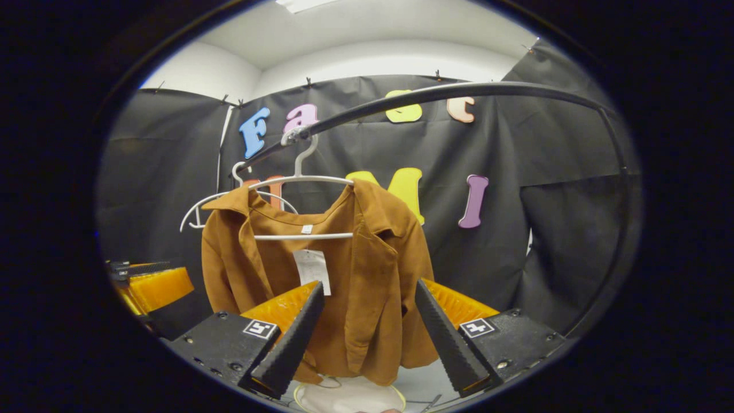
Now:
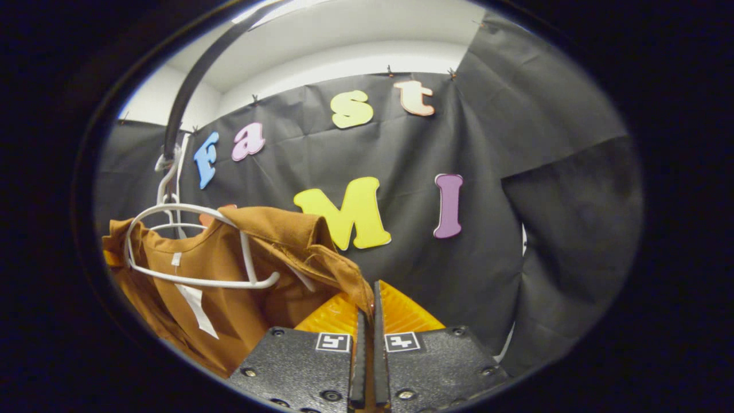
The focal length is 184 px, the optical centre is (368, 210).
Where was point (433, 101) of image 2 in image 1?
[474, 110]
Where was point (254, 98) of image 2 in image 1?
[308, 81]
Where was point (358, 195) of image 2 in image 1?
[402, 182]
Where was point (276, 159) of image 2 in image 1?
[330, 140]
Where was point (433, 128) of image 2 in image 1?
[471, 134]
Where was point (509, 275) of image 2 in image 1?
[512, 270]
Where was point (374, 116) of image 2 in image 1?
[422, 115]
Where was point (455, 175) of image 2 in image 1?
[483, 177]
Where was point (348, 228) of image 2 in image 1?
hidden
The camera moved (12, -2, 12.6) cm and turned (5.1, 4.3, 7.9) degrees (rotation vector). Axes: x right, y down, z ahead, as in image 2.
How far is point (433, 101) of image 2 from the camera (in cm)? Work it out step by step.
Same point in image 1: (474, 110)
Lens distortion: too large to triangulate
Depth ≈ 72.5 cm
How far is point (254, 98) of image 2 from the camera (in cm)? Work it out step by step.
Same point in image 1: (308, 81)
Lens distortion: too large to triangulate
Depth ≈ 73.8 cm
